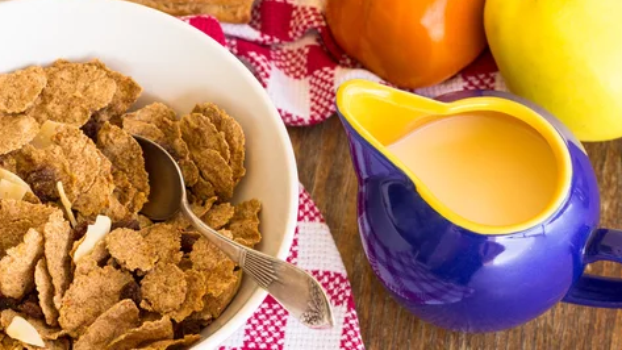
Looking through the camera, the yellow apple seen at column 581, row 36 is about 62.6 centimetres away.
